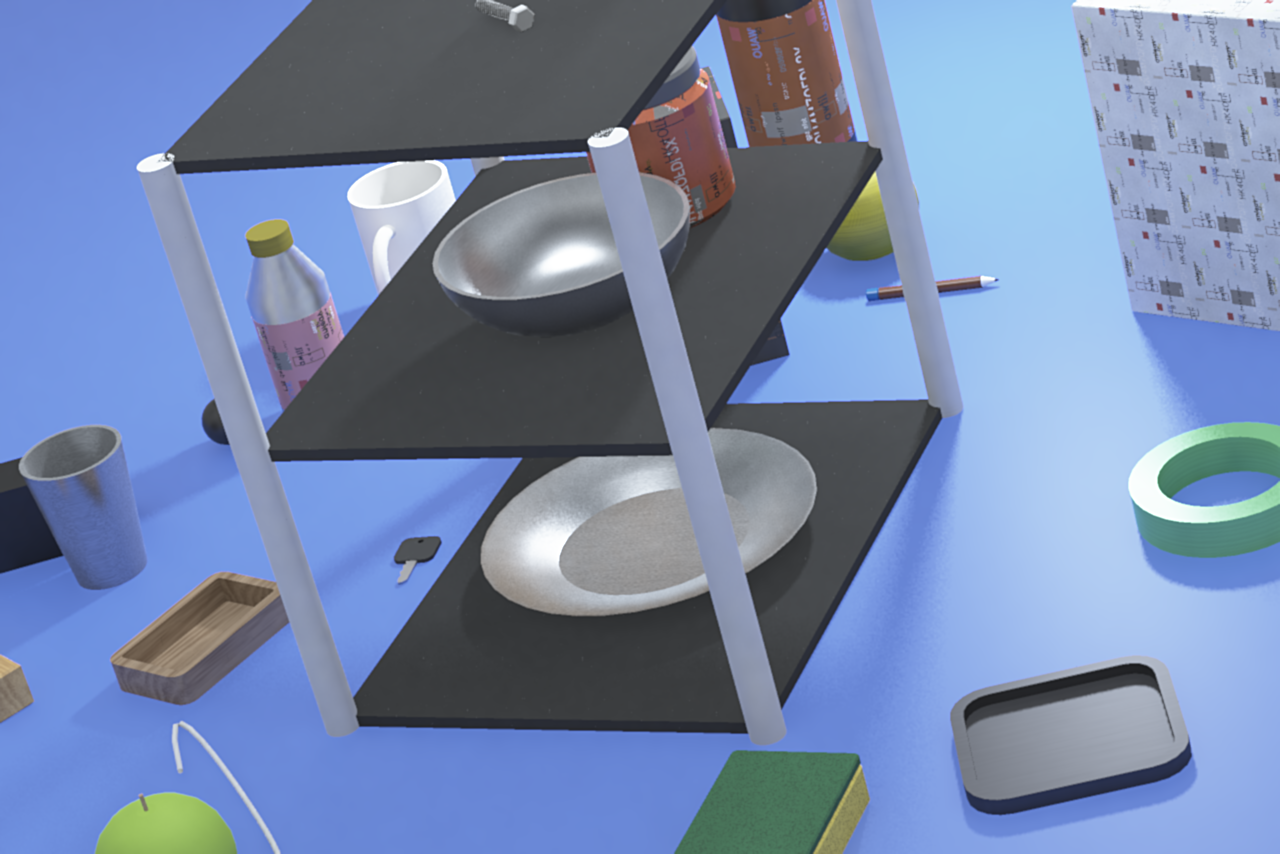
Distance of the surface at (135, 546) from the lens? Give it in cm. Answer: 240 centimeters
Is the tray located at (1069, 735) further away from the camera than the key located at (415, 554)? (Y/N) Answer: N
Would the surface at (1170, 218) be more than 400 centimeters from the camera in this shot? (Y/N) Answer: N
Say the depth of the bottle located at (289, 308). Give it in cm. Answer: 247 centimeters
